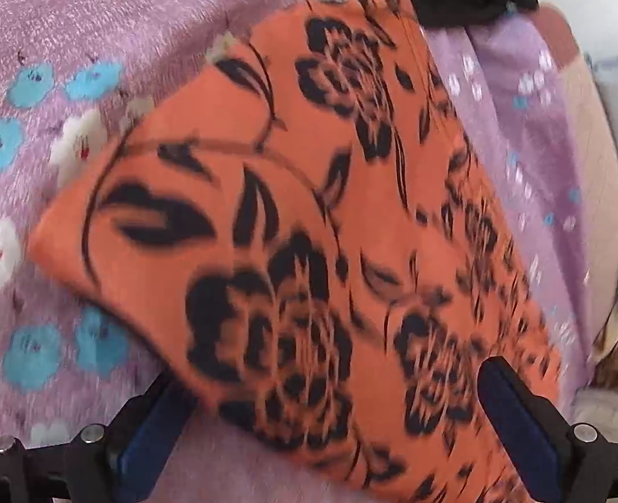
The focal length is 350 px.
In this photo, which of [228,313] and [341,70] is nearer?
[228,313]

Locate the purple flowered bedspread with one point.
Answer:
(23, 56)

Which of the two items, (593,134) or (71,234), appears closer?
(71,234)

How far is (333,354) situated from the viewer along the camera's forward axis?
4.82 inches

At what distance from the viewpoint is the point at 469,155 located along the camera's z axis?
0.843 ft

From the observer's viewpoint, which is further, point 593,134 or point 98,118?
point 593,134

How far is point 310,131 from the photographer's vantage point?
0.413 ft

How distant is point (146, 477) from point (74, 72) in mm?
129

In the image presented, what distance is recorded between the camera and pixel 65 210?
68 millimetres

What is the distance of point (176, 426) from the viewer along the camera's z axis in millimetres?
87

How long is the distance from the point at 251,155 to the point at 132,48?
73mm

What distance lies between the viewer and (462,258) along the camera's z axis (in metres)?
0.220

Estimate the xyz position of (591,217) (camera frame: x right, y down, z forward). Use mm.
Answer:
(485, -64, 460)

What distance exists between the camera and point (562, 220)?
0.477 meters

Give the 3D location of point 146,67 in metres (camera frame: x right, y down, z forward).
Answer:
(-0.064, -0.071, 0.112)

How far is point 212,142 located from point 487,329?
0.757 ft

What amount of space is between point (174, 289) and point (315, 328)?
0.053 meters

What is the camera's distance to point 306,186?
120 mm
